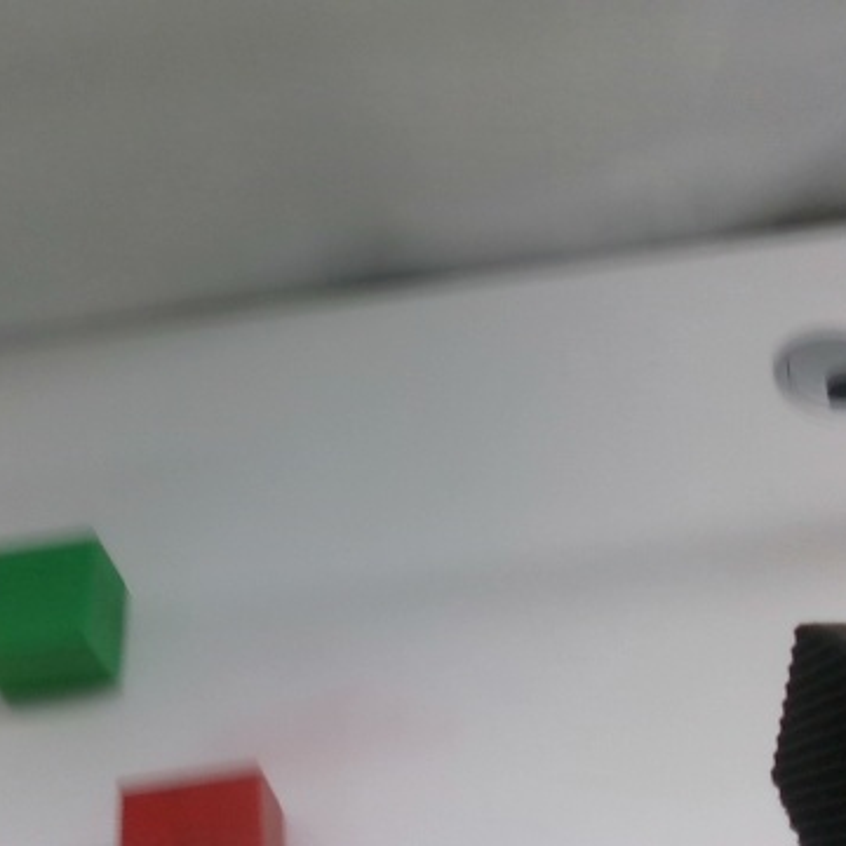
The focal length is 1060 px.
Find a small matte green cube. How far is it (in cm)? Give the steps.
Location: (43, 645)
Endpoints: (35, 546), (56, 694)
Size in pixels = √((56 − 35)² + (694 − 546)²) = 149 px
Actual size ≈ 6.5 cm
Distance = focal length × actual size ÷ size in pixels = 1060 × 6.5 ÷ 149 = 46.2 cm
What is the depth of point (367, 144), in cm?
54.1
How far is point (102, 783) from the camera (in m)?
0.443
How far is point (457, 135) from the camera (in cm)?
54.4
